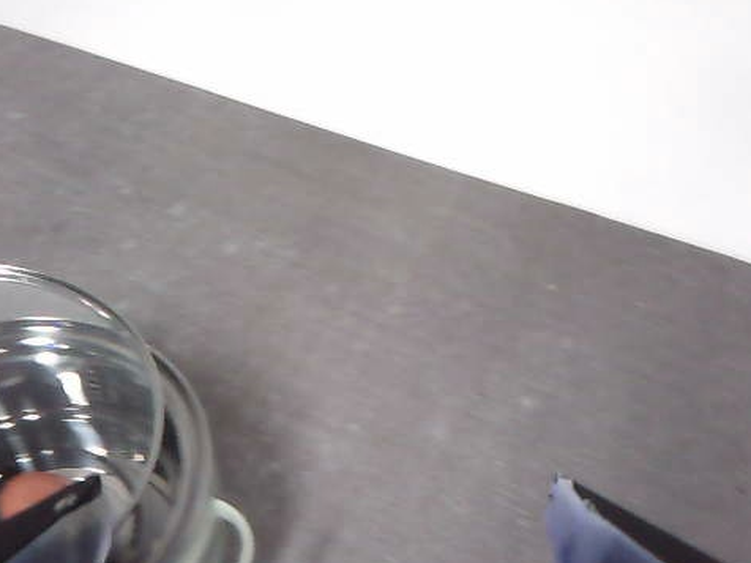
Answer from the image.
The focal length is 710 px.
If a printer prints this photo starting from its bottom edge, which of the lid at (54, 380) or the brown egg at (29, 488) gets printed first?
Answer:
the brown egg
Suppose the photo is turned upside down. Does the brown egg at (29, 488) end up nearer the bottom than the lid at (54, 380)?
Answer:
no
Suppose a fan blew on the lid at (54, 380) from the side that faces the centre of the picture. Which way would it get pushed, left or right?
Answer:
left
